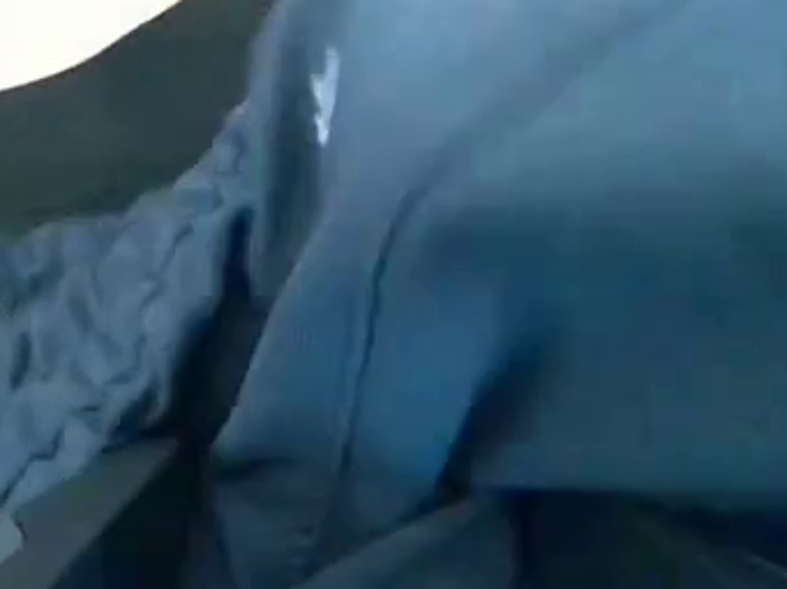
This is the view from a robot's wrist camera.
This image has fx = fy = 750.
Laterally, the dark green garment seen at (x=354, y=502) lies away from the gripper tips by 2 mm left.
